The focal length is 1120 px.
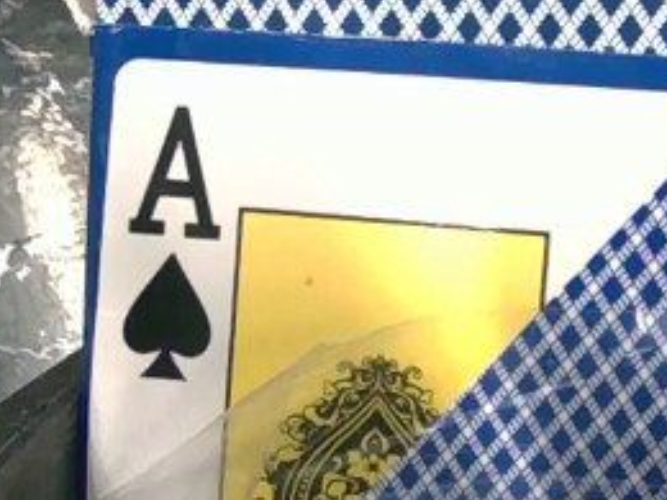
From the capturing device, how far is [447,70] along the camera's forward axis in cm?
10.8

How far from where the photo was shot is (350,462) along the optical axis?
0.111 metres

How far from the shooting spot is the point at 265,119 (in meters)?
0.111

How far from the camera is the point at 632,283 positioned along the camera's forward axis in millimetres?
106

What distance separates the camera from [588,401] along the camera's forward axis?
0.107 m

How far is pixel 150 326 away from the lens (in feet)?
0.376

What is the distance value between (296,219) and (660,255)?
36mm

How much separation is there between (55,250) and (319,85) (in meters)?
0.236

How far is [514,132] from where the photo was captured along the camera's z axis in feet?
0.352

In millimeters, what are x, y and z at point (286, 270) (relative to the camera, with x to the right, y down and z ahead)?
(-5, 2, 112)

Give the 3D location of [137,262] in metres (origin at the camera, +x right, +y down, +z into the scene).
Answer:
(-0.020, 0.001, 0.114)

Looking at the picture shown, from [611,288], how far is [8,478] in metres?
0.058

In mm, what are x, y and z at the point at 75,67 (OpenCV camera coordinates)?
(-74, -53, 326)

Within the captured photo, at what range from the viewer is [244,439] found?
11.3 cm

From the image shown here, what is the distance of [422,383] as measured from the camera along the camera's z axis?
0.110m

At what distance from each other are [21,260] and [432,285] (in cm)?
24.4
